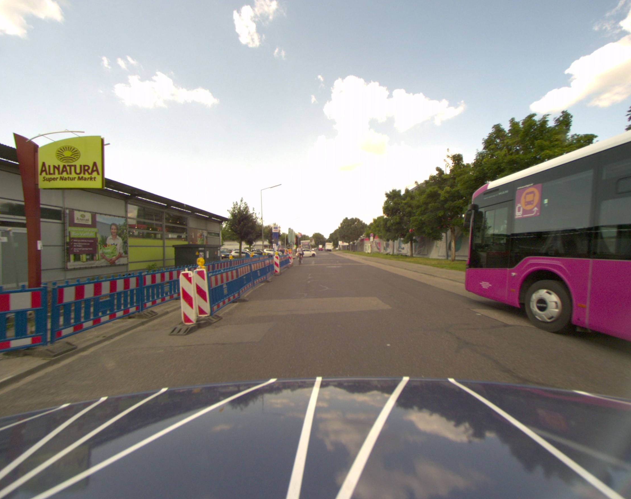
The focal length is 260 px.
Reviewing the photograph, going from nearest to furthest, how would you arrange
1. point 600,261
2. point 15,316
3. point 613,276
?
1. point 613,276
2. point 15,316
3. point 600,261

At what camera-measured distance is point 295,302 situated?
8.04 metres

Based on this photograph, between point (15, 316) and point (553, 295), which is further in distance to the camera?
point (553, 295)

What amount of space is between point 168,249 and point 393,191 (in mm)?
25699

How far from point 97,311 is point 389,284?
10.0 m

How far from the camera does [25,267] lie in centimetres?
1018

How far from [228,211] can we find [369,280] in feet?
64.8

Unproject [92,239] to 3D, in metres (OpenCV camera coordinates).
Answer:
(-11.12, -0.48, 13.01)

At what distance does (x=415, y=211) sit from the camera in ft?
95.4

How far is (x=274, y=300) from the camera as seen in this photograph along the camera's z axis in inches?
334

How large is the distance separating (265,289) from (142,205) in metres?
11.8

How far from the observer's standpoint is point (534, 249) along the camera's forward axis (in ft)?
17.8

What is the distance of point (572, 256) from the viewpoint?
14.7 ft

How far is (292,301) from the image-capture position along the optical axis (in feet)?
27.0

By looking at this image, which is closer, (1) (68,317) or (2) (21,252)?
(1) (68,317)

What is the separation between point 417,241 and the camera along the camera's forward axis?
30.6m

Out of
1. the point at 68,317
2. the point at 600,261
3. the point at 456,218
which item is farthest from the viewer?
the point at 456,218

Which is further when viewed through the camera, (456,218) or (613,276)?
(456,218)

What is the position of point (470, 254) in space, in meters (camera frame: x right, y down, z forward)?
(4.36, 0.14, 7.13)

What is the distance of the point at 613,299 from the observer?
3530mm

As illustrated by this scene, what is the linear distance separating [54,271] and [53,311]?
986cm

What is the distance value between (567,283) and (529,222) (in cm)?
140

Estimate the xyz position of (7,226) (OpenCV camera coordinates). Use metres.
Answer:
(-11.29, -0.85, 9.63)
